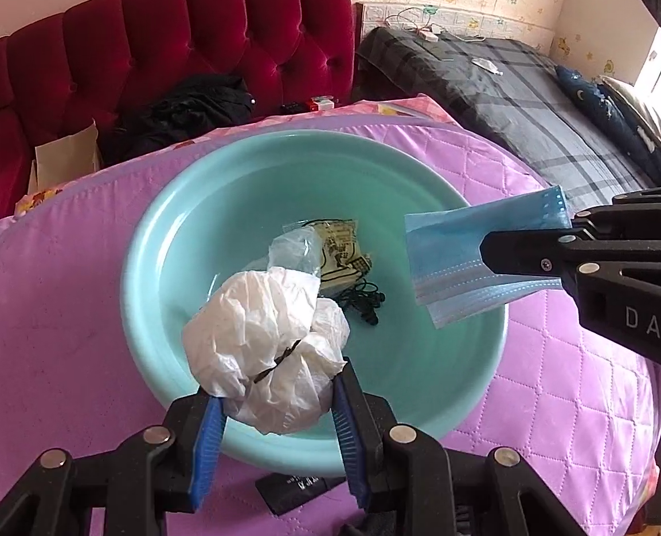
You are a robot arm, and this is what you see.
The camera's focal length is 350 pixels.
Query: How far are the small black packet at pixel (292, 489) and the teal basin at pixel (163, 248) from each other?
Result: My estimate is 19.9 centimeters.
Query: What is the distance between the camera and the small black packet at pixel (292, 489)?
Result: Roughly 21.0 centimeters from the viewpoint.
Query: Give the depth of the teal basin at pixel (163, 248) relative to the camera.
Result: Close to 23.9 centimeters.
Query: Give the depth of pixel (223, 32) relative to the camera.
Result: 83.9 centimeters, roughly.
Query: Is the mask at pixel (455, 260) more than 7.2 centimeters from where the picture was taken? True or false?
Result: True.
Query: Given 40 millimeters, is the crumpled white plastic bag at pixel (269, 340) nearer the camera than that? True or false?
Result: False.
